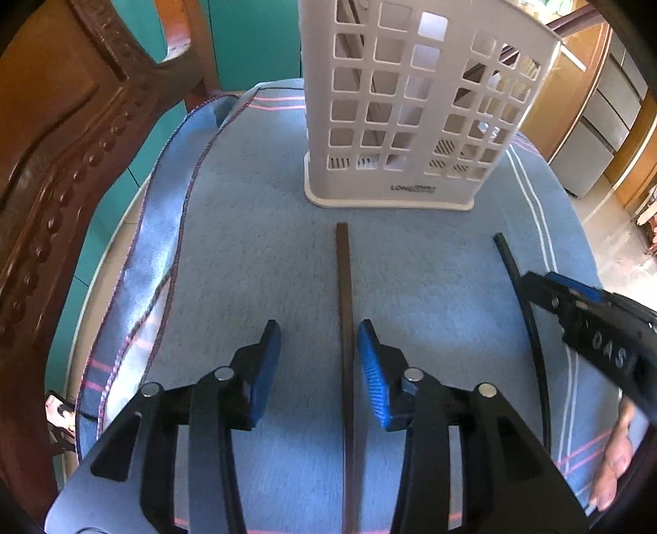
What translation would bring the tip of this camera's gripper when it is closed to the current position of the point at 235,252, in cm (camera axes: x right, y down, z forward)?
(-4.7, -4.2, 1.1)

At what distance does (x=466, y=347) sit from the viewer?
0.123m

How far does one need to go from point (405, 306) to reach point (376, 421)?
2.58 inches

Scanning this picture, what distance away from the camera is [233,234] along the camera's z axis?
0.147 metres

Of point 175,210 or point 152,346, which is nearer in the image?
point 152,346

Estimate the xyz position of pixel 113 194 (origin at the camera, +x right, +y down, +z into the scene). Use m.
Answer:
(-0.618, -0.213, 0.560)

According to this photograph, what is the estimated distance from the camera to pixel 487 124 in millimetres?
108

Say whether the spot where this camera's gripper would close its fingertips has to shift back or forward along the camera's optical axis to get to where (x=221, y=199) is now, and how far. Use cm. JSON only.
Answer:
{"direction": "forward", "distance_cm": 2.5}

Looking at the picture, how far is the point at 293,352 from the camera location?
4.77 inches

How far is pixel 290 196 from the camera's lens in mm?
169

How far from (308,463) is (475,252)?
0.167 m

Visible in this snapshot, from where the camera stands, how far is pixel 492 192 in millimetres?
180

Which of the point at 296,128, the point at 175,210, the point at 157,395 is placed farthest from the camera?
the point at 296,128

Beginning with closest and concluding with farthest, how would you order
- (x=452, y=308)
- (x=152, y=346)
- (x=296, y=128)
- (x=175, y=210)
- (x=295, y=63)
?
(x=152, y=346) → (x=452, y=308) → (x=175, y=210) → (x=296, y=128) → (x=295, y=63)

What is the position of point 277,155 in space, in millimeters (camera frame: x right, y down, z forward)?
(-31, -85, 183)

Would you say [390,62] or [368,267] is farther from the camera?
[368,267]

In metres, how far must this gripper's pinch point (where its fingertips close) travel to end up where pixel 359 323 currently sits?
0.023

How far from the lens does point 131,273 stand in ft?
0.444

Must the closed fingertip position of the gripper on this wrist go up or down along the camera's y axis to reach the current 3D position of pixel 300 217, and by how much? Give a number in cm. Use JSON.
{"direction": "up", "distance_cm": 6.5}

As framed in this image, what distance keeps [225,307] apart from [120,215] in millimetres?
780

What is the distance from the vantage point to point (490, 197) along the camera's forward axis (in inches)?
7.01

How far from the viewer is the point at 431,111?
4.09 inches

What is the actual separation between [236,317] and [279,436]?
6.5 centimetres

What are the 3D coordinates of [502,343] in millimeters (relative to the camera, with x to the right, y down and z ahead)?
(117, 50, 122)

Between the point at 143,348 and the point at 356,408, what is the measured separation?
0.115 m

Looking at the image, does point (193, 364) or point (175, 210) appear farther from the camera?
point (175, 210)

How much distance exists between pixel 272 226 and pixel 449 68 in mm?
136
